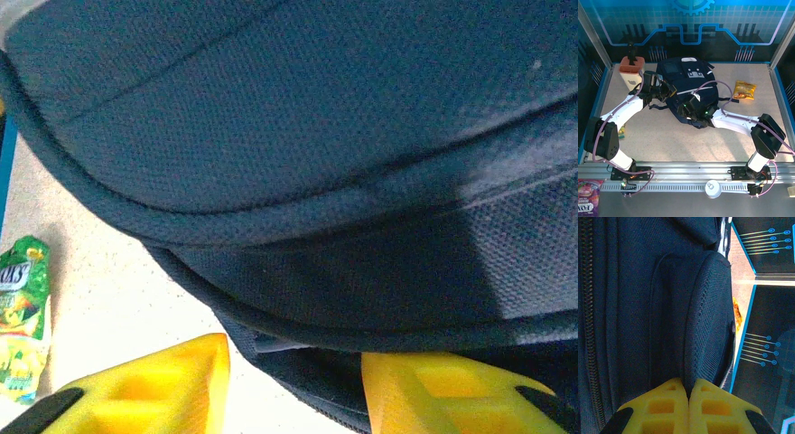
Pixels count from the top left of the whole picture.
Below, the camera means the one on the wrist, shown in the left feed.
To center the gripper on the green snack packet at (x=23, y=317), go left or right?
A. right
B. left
B.
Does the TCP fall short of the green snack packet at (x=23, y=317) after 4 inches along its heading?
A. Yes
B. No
A.
